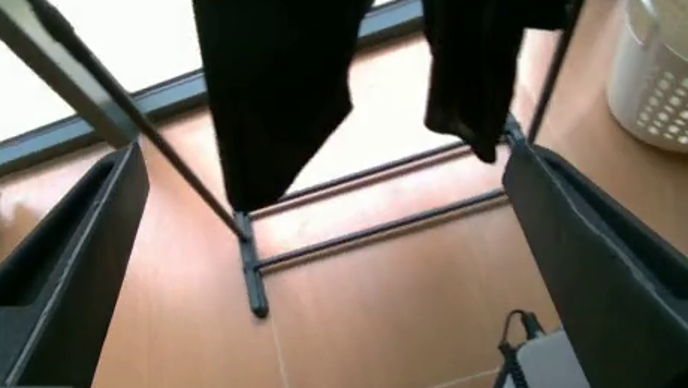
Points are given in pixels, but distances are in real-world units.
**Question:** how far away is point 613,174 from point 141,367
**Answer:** I get 124.3 cm.

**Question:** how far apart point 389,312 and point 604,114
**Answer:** Approximately 75.6 cm.

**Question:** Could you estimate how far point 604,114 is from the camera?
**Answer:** Roughly 131.0 cm.

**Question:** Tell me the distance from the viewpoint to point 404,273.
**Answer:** Roughly 118.8 cm.

